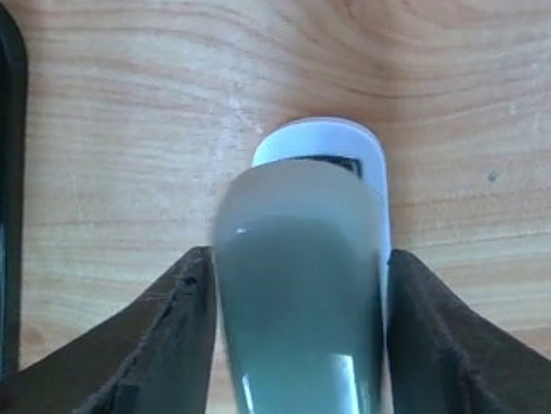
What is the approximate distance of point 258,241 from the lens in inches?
4.73

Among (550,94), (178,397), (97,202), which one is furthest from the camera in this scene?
(97,202)

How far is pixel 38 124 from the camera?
176 mm

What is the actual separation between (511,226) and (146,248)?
0.087 m

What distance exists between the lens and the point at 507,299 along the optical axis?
0.172 metres

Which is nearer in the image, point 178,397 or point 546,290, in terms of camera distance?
point 178,397

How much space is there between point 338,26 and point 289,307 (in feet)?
0.218

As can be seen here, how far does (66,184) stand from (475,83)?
9.9cm

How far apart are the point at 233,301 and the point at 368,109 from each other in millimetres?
60

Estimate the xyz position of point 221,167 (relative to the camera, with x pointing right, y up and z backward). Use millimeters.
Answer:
(-13, 9, -172)

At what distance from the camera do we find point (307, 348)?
128mm

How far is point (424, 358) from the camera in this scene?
0.101m

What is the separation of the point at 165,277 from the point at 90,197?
2.39 inches

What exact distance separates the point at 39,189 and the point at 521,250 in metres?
0.116

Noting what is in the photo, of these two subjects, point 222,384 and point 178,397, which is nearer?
point 178,397

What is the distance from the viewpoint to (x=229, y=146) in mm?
170

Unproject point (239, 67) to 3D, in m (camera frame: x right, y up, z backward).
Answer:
(-0.008, 0.031, -0.164)

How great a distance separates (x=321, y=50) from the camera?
16.0 cm

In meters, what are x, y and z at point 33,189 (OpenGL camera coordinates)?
(-0.059, 0.005, -0.181)

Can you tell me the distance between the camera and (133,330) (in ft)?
0.330

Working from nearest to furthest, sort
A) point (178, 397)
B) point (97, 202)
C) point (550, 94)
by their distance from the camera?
1. point (178, 397)
2. point (550, 94)
3. point (97, 202)

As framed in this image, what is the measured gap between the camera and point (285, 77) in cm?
16.3
